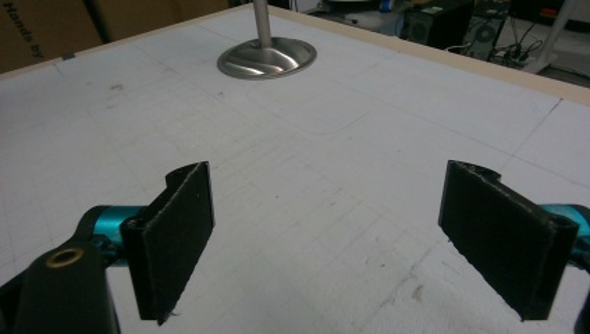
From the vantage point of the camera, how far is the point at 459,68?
391 mm

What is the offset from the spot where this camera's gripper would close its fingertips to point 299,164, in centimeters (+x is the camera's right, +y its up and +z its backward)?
(-0.4, 0.8, -15.7)

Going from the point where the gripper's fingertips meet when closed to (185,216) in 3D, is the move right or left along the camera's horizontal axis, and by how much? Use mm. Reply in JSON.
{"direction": "left", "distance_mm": 38}

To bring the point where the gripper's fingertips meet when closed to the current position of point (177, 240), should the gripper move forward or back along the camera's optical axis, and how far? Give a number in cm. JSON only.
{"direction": "back", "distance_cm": 3.7}

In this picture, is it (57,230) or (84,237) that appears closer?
(84,237)

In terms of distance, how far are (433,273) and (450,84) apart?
0.261 meters

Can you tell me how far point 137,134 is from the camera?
324 mm

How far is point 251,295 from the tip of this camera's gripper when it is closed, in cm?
10.6

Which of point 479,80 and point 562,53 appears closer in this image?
point 479,80

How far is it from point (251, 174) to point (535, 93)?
1.059 feet

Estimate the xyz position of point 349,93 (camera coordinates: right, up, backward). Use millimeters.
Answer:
(66, 86, -358)

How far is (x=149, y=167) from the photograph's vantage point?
0.923ft

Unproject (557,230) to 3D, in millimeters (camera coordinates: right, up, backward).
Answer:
(54, -13, -62)

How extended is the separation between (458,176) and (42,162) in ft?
1.195

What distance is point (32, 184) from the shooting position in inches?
10.78

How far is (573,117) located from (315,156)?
25.8cm

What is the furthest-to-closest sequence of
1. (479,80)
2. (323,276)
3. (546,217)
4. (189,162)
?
(479,80) → (189,162) → (323,276) → (546,217)

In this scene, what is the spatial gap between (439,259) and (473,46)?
162.1 cm

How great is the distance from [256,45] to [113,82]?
213 mm

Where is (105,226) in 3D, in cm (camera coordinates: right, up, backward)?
(-4.6, -1.4, -7.2)

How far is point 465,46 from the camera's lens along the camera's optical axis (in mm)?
1484

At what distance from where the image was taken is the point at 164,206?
0.235ft

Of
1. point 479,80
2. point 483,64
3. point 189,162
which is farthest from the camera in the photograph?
point 483,64

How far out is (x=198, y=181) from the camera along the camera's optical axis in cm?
9.0

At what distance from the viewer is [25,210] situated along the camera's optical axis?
0.248m

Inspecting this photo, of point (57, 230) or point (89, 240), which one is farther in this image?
point (57, 230)

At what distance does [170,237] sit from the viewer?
7.2 centimetres
